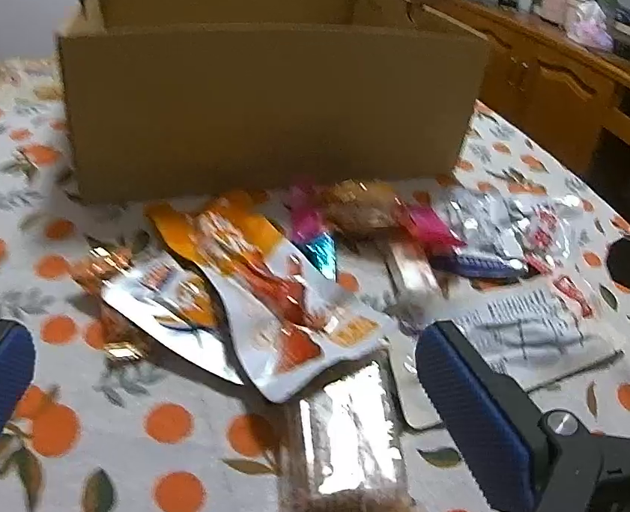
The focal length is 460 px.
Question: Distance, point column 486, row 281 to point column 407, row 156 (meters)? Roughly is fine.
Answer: 0.12

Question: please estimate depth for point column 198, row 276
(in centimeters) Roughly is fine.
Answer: 23

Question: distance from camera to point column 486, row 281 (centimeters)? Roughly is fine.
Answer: 29

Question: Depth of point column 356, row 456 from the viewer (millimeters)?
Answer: 169

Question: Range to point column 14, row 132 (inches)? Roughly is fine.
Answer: 13

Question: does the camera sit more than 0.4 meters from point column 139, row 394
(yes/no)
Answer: no

